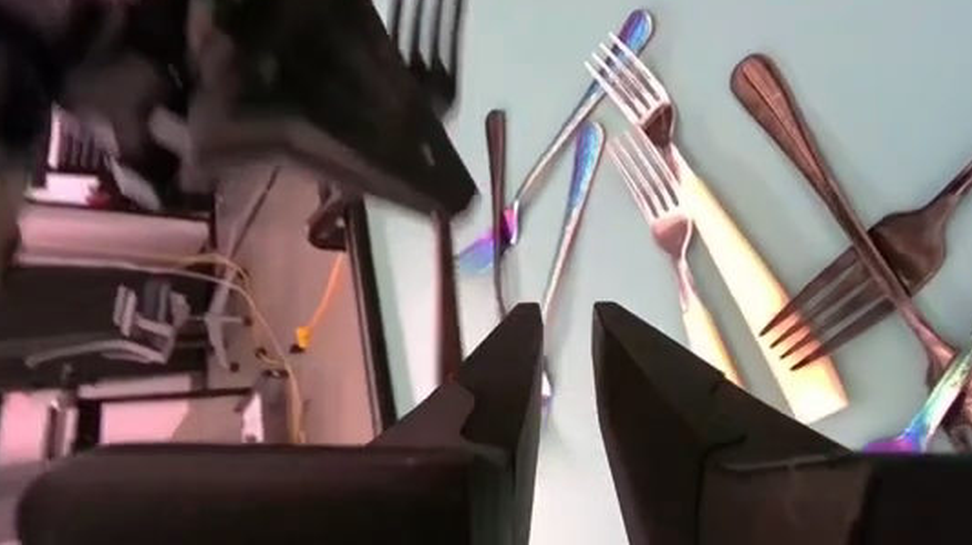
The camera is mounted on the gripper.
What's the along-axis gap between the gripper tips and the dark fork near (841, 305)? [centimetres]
9.2 centimetres along the approach axis.

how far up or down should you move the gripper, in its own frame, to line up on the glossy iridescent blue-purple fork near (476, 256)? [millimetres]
Shift 100 millimetres down.

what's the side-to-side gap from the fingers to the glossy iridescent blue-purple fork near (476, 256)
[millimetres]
Best guess: 32 millimetres left.

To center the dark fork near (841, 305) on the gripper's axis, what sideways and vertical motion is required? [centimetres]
It's 10.9 centimetres right and 4.4 centimetres down.

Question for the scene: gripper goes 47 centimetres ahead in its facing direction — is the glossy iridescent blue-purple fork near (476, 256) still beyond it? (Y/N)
N

